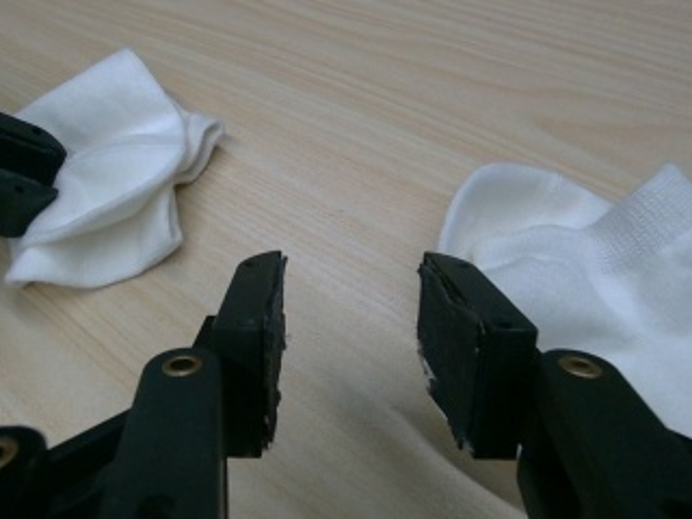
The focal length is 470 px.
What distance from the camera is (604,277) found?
0.128 meters

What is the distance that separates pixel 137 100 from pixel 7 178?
0.179 feet

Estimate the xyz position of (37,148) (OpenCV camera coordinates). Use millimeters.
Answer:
(-109, -39, 158)

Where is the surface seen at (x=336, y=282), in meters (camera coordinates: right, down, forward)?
(-0.003, 0.007, 0.150)

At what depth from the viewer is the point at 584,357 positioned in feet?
0.243

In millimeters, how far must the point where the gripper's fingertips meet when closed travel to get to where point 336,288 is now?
37

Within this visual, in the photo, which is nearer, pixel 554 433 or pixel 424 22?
pixel 554 433

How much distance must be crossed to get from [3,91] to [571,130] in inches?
9.91

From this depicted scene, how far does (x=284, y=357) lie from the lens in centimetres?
13.6

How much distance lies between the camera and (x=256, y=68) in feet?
0.700

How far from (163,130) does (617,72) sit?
18.8cm

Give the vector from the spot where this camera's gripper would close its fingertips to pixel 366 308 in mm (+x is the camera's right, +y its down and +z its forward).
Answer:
(6, 8, 33)

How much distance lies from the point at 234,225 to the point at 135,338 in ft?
0.164

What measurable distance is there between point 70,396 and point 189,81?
145mm

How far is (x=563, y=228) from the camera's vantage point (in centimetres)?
13.7

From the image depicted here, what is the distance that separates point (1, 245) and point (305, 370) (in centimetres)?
12.2

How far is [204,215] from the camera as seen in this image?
16.6cm

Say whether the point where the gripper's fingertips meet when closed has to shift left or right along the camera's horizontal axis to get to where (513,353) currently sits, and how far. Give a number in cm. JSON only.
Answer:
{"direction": "right", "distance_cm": 2.5}

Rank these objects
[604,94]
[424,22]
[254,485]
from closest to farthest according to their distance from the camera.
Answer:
[254,485]
[604,94]
[424,22]

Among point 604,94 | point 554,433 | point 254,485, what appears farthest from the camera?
point 604,94

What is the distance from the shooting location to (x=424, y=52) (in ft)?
0.707

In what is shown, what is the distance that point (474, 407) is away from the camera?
0.252 feet

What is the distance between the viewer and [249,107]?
0.650 feet

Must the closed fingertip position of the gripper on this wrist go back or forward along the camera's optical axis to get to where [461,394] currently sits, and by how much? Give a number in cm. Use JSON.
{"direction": "back", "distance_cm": 3.2}

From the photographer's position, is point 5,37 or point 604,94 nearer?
point 604,94

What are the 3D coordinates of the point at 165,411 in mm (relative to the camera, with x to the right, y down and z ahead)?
(-23, 20, 59)

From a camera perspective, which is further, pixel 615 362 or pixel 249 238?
pixel 249 238
